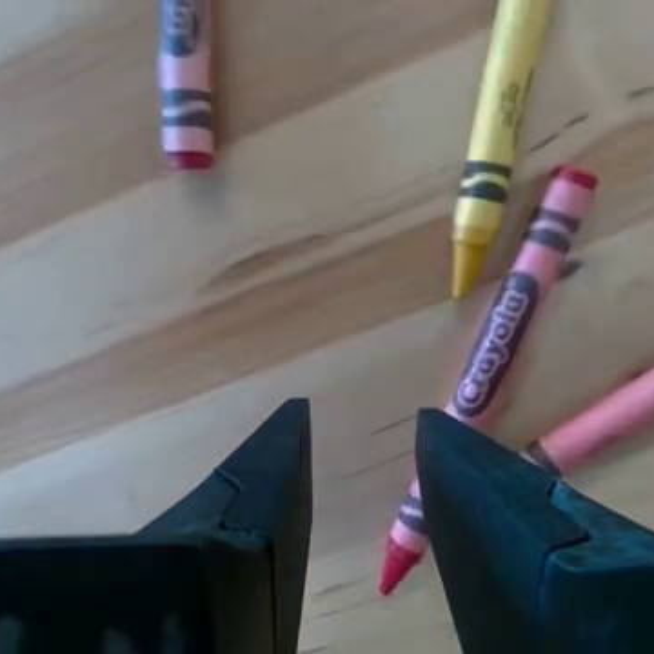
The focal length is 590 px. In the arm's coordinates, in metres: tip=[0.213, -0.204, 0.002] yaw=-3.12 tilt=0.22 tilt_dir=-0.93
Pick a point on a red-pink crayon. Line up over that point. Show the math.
Red-pink crayon: pixel (476, 402)
Spot straight below the gripper: (381, 409)
Gap right in the image: about 0.019 m
Gap up in the image: about 0.003 m
Image right, in the arm's axes = (cos(yaw), sin(yaw)) = (cos(-3.12), sin(-3.12)) = (-1.000, -0.022)
Image up, in the arm's axes = (-sin(yaw), cos(yaw)) = (0.022, -1.000)
Move = gap right * image right + gap up * image up = 0.019 * (-1.000, -0.022) + 0.003 * (0.022, -1.000) = (-0.019, -0.003) m
Target = tip + move = (0.213, -0.204) + (-0.019, -0.003) = (0.194, -0.207) m
Distance to move = sqrt((-0.019)^2 + (-0.003)^2) = 0.019 m
Already lined up (within 0.02 m)? 0.019 < 0.02, so yes
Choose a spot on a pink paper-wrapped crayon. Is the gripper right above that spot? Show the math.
Pink paper-wrapped crayon: pixel (186, 26)
Spot straight below the gripper: (381, 409)
Gap right in the image: about -0.036 m
Gap up in the image: about 0.072 m
Image right, in the arm's axes = (cos(yaw), sin(yaw)) = (cos(-3.12), sin(-3.12)) = (-1.000, -0.022)
Image up, in the arm's axes = (-sin(yaw), cos(yaw)) = (0.022, -1.000)
Move = gap right * image right + gap up * image up = -0.036 * (-1.000, -0.022) + 0.072 * (0.022, -1.000) = (0.038, -0.071) m
Target = tip + move = (0.213, -0.204) + (0.038, -0.071) = (0.251, -0.275) m
Distance to move = sqrt(0.038^2 + (-0.071)^2) = 0.081 m
Lined up (within 0.02 m)? 0.081 >= 0.02, so no
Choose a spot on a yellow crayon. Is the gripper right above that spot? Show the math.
Yellow crayon: pixel (491, 169)
Spot straight below the gripper: (381, 409)
Gap right in the image: about 0.019 m
Gap up in the image: about 0.047 m
Image right, in the arm's axes = (cos(yaw), sin(yaw)) = (cos(-3.12), sin(-3.12)) = (-1.000, -0.022)
Image up, in the arm's axes = (-sin(yaw), cos(yaw)) = (0.022, -1.000)
Move = gap right * image right + gap up * image up = 0.019 * (-1.000, -0.022) + 0.047 * (0.022, -1.000) = (-0.018, -0.047) m
Target = tip + move = (0.213, -0.204) + (-0.018, -0.047) = (0.195, -0.251) m
Distance to move = sqrt((-0.018)^2 + (-0.047)^2) = 0.050 m
Lined up (within 0.02 m)? 0.050 >= 0.02, so no
